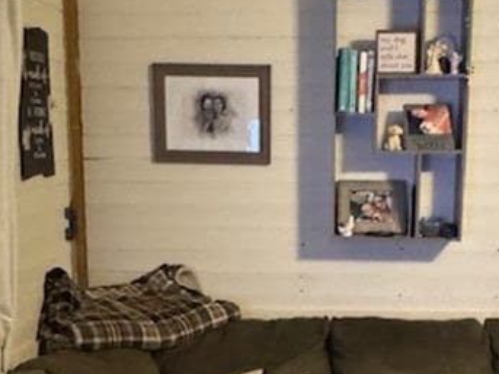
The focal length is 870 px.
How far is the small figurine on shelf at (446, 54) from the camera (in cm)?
320.3
